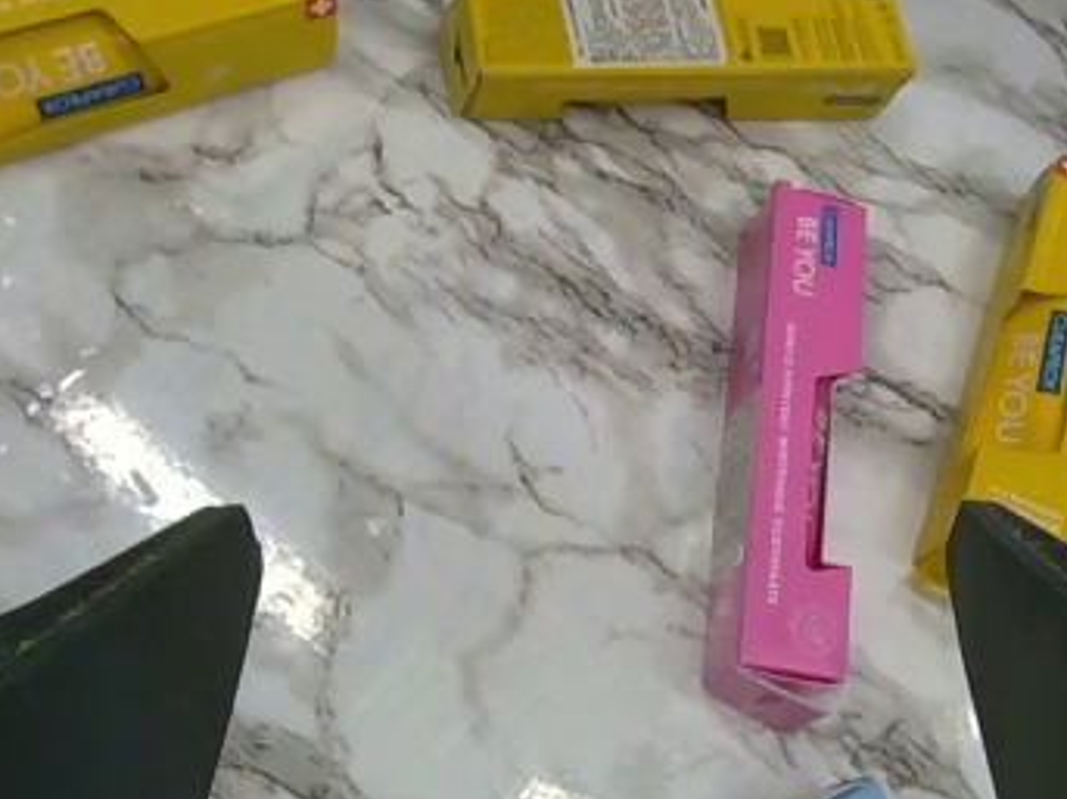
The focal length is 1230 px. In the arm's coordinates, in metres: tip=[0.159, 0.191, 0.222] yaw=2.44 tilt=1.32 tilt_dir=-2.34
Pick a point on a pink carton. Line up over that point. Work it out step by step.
Pink carton: pixel (779, 601)
Where the gripper would land: (424, 765)
Gap right in the picture ≈ 0.092 m
Gap up in the picture ≈ 0.042 m
Picture right, in the arm's axes = (cos(yaw), sin(yaw)) = (cos(2.44), sin(2.44)) = (-0.764, 0.645)
Picture up, in the arm's axes = (-sin(yaw), cos(yaw)) = (-0.645, -0.764)
Move = gap right · picture right + gap up · picture up = 0.092 · (-0.764, 0.645) + 0.042 · (-0.645, -0.764) = (-0.097, 0.027) m
Target = tip + move = (0.159, 0.191) + (-0.097, 0.027) = (0.062, 0.218) m
Distance to move = √((-0.097)² + 0.027²) = 0.101 m
Lined up before the move (within 0.02 m)? 0.101 ≥ 0.02, so no
